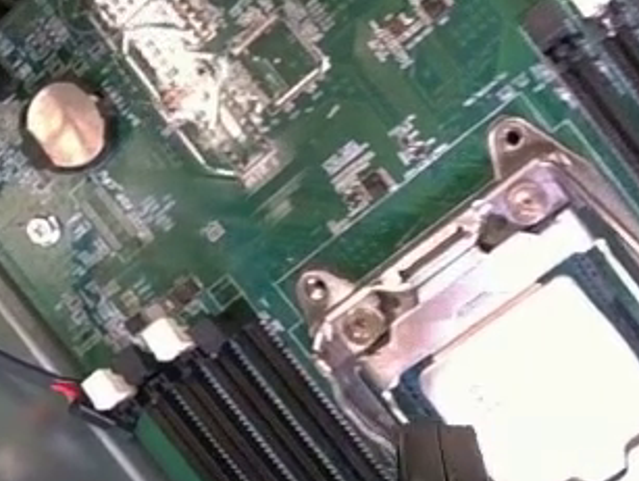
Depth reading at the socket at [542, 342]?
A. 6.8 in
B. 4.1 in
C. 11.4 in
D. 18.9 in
A.

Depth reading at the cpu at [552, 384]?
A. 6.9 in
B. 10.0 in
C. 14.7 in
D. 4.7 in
A.

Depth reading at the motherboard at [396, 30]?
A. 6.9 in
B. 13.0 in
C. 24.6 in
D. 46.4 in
A.

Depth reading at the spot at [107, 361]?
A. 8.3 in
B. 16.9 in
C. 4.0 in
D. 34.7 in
A.

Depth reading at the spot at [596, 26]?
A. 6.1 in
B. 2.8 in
A.

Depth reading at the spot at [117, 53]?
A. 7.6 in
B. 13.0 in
A.

